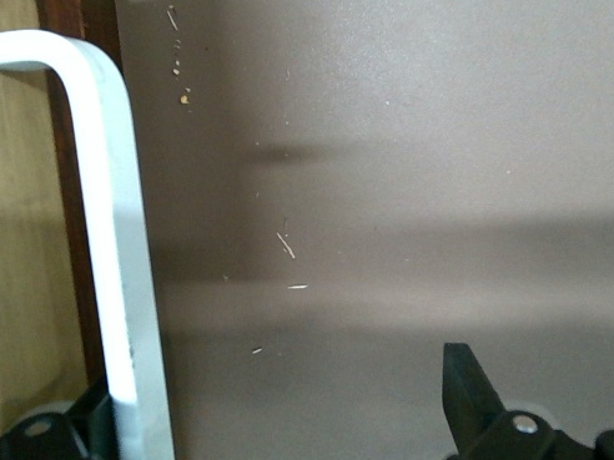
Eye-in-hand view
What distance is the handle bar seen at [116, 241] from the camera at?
about 112 millimetres

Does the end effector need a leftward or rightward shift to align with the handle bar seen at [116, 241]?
left

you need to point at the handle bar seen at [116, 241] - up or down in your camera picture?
up

